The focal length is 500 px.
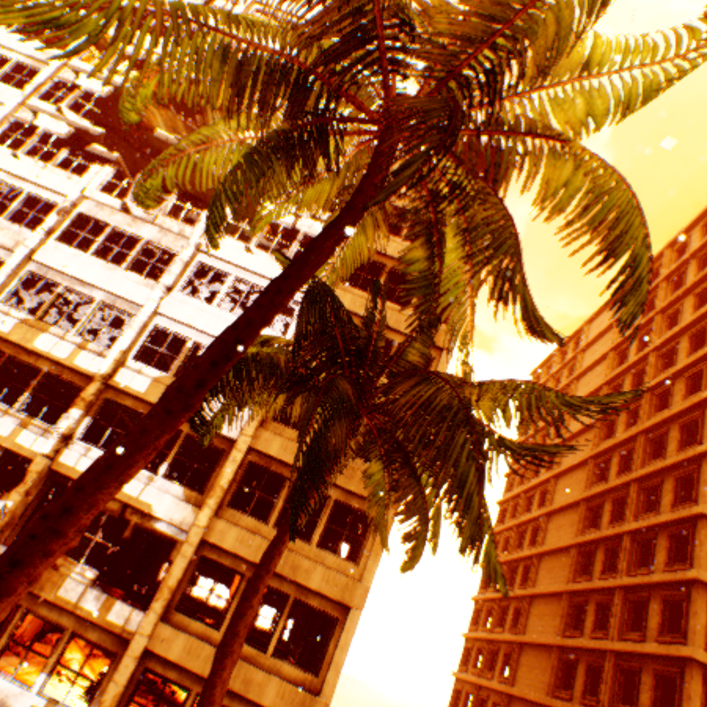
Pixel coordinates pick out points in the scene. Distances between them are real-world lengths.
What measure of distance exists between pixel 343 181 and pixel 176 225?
495 inches

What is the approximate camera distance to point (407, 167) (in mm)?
3971

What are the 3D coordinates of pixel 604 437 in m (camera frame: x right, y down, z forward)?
(16.59, 5.74, 34.52)

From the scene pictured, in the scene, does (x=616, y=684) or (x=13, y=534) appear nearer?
(x=13, y=534)

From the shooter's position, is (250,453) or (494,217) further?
(250,453)

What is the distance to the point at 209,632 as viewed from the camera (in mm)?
12734

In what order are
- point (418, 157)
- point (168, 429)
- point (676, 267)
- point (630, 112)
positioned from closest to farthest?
point (418, 157) < point (168, 429) < point (630, 112) < point (676, 267)

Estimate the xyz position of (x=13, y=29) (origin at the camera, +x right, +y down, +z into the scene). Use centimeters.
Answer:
(-1555, -1469, 2284)

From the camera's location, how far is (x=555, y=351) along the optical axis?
50.5m

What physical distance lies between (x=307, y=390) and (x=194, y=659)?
9.86m

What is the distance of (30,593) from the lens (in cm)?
1247

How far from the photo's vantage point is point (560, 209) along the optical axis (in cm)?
591

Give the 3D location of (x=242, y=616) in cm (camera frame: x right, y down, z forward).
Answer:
(-117, 277, 504)

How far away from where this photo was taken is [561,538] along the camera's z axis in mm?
33701

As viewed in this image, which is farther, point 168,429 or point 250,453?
point 250,453

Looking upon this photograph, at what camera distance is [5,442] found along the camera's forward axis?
14.1 m

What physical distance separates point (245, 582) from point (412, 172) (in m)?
12.8

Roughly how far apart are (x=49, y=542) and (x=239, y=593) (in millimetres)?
10985

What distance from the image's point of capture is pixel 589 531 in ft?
100

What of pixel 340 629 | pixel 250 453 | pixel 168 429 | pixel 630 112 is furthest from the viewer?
pixel 250 453

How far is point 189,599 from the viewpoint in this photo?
3431cm

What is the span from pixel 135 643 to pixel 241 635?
31.6ft

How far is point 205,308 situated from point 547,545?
2879 cm
